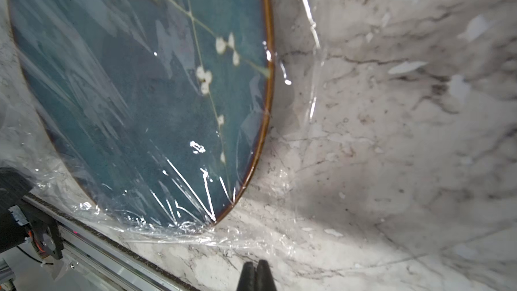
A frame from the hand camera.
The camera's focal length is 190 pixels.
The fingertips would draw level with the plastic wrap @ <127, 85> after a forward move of 6.6 cm.
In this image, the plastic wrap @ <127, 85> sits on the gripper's left.
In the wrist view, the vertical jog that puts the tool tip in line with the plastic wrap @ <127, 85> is 7.5 cm up.
